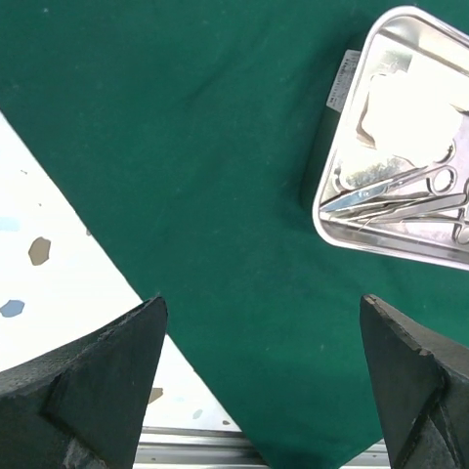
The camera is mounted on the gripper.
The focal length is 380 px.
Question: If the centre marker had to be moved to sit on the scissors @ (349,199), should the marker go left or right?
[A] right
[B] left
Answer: [A]

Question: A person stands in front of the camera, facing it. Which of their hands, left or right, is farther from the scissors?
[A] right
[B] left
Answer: [A]

